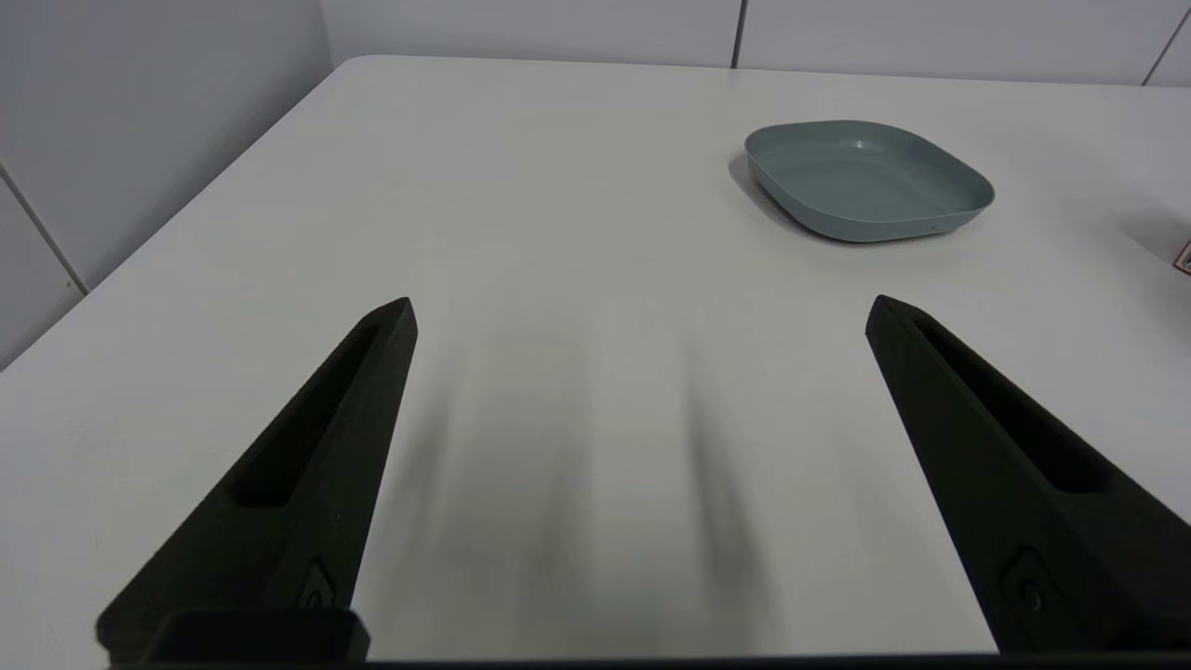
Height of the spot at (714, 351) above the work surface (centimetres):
0
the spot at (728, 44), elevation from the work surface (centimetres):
2
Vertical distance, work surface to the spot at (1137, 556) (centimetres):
12
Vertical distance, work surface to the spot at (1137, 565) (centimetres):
12
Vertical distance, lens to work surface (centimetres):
18
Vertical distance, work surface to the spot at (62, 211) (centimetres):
4
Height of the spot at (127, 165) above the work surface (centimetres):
3
